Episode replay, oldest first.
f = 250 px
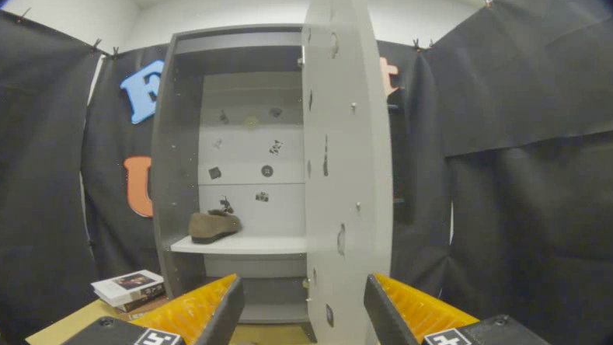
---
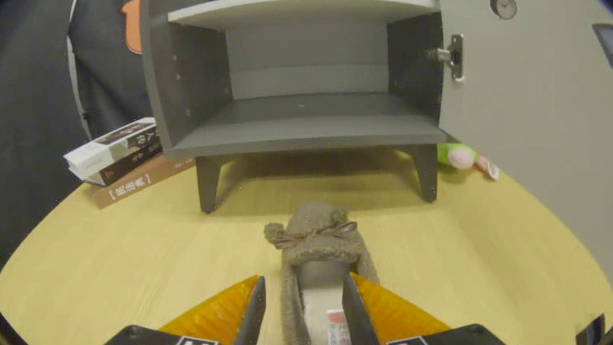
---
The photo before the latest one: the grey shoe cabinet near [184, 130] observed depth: 57.1 cm.
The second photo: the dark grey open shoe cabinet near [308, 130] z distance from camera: 27.9 cm.
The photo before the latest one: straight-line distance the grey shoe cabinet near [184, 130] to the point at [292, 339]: 66.9 cm.
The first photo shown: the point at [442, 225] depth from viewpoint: 107.0 cm.
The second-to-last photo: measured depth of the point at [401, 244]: 105.8 cm.
